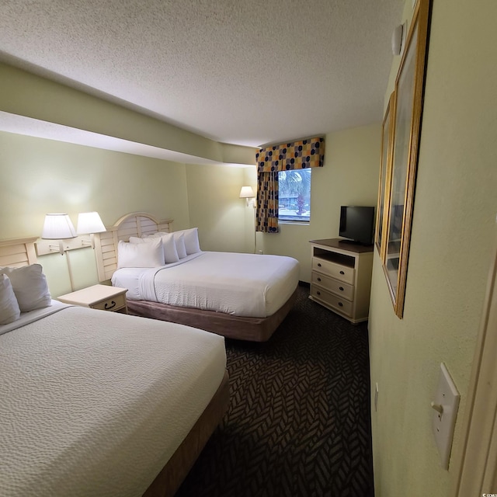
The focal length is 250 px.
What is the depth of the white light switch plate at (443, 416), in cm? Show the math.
Endpoints: (441, 362), (447, 469)
Physical span: about 16.6 cm
Apparent span = sqrt((447 - 441)^2 + (469 - 362)^2) = 107 px
Depth = focal length * physical span / apparent span = 250 * 16.6 / 107 = 38.8 cm
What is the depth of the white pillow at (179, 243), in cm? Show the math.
Endpoints: (178, 231), (183, 258)
Physical span: about 38.9 cm
Apparent span = sqrt((183 - 178)^2 + (258 - 231)^2) = 27 px
Depth = focal length * physical span / apparent span = 250 * 38.9 / 27 = 360.2 cm
